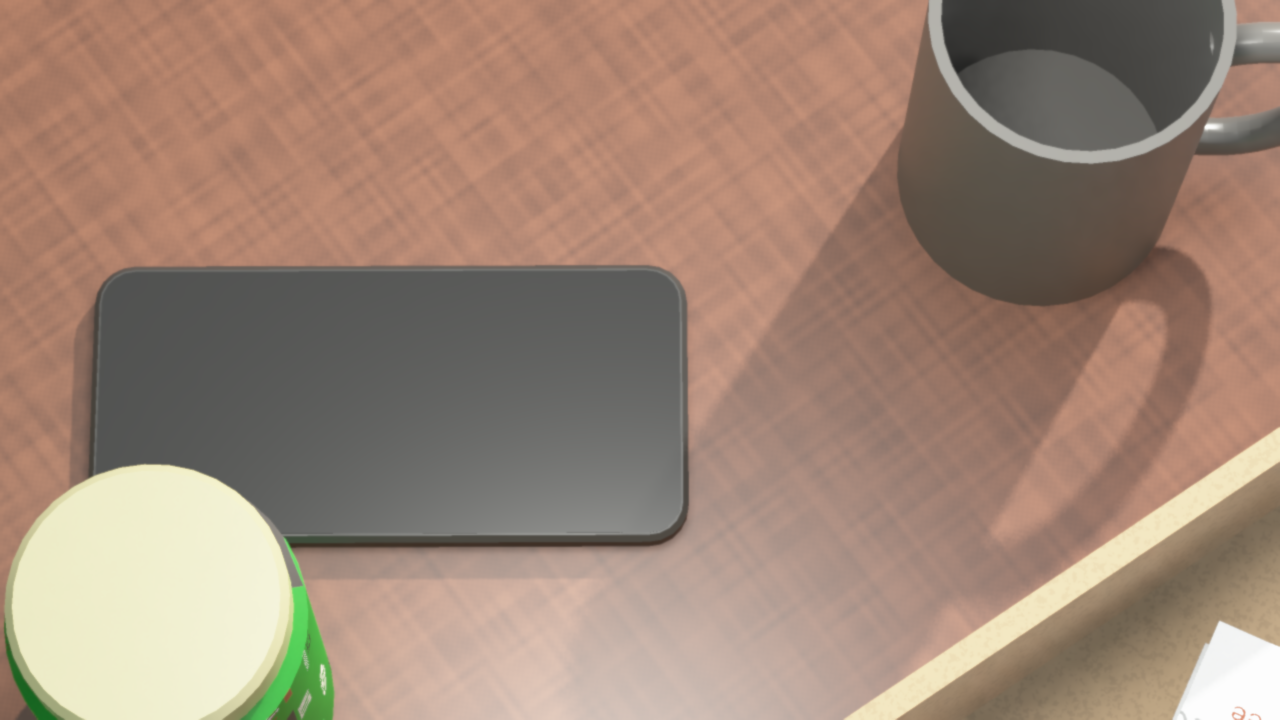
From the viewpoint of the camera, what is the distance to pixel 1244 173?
105.3 cm

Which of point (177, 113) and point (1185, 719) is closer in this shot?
point (1185, 719)

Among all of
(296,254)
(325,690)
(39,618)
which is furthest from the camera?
(296,254)

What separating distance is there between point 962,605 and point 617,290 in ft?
0.395

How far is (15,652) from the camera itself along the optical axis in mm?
897

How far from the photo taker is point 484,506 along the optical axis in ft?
3.336

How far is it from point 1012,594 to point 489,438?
0.140 metres

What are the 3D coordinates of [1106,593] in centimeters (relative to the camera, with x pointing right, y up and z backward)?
(11.3, -5.7, -96.8)

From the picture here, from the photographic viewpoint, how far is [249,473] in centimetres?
101.9

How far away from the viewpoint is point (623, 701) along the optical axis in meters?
1.011

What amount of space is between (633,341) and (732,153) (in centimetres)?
6.1

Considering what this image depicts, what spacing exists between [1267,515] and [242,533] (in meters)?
0.278

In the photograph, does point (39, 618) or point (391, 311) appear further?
point (391, 311)

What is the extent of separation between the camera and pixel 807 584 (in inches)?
40.15

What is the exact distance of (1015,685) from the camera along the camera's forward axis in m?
1.010

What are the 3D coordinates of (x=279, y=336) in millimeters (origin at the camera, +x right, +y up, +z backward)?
(-93, 6, -1030)

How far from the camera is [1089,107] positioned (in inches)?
41.48

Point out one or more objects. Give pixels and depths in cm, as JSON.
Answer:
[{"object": "phone", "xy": [407, 398], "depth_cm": 102.5}]
